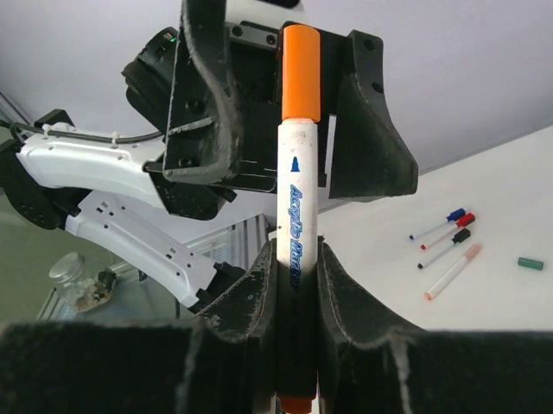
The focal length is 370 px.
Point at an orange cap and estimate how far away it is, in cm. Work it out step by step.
Position in the image: (301, 36)
Edge pixels: (301, 25), (301, 117)
Size in the image = 117 - 25 = 92 px
Physical size ≈ 3.1 cm
Distance from the camera = focal length × physical size / size in the image = 370 × 3.1 / 92 = 12.5 cm
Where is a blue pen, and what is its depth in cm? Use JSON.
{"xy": [459, 213], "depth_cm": 63.6}
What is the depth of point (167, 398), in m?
0.031
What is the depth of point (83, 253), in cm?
81.9
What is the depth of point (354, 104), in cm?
19.8
